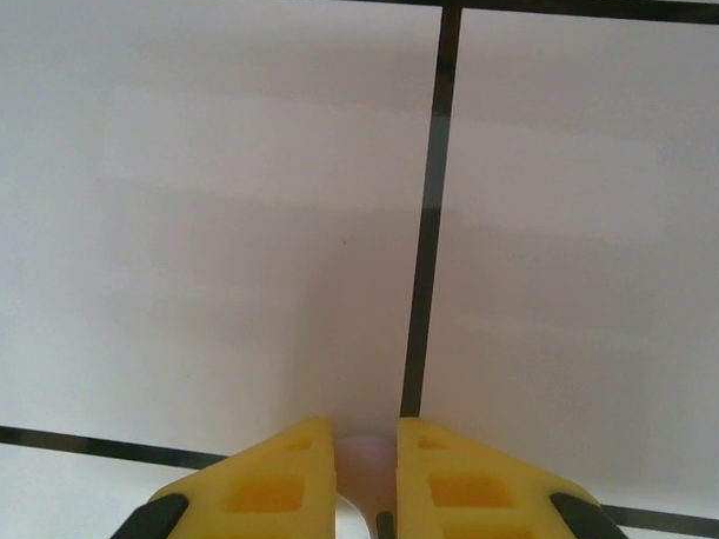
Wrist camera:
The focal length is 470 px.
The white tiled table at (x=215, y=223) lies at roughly 9.6cm from the camera.
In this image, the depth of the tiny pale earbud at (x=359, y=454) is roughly 9.5cm.
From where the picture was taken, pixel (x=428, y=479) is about 6.7cm away.
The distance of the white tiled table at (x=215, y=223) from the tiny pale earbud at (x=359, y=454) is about 5.6cm.
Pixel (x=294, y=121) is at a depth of 9.5cm.
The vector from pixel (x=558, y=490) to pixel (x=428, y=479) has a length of 1.8cm.
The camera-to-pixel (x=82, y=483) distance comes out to 10.0cm.
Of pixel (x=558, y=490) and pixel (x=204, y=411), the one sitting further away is pixel (x=204, y=411).
